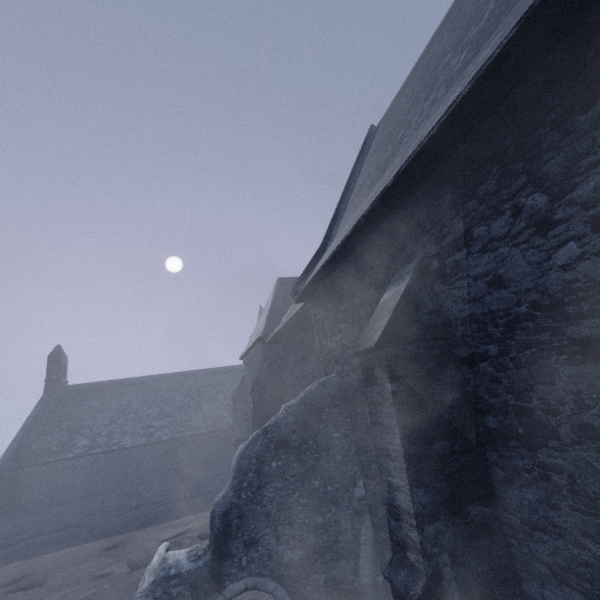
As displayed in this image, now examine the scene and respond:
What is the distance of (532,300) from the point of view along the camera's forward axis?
3032 mm

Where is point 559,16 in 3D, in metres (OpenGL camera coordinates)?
(2.09, 2.28, -2.51)

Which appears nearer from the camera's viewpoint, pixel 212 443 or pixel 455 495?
pixel 455 495

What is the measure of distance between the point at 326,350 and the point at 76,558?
1294 cm

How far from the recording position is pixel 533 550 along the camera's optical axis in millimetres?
3169

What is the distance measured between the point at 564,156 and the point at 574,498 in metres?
3.02

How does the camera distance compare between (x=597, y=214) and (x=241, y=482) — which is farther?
(x=241, y=482)

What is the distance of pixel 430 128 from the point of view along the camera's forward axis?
362 cm

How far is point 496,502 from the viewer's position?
139 inches

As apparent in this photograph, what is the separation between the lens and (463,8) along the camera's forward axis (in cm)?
657

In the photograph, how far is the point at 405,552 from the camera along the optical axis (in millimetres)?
3439

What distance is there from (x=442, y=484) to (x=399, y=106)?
9123 mm

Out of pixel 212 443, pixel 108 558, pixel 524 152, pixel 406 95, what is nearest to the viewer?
pixel 524 152

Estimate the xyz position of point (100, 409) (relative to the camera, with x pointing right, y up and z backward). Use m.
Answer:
(-17.99, -9.88, -28.28)

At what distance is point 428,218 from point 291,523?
5919 mm

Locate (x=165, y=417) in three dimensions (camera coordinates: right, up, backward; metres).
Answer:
(-12.01, -10.52, -28.12)

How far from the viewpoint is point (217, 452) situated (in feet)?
88.3

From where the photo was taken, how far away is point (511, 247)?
3.20 m

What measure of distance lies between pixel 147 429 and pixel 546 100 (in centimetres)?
3116

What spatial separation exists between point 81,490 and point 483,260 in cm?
3087

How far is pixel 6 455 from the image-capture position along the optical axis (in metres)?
23.2

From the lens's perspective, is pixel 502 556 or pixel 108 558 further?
pixel 108 558

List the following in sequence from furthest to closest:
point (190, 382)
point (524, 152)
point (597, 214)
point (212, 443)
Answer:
point (190, 382) > point (212, 443) > point (524, 152) > point (597, 214)
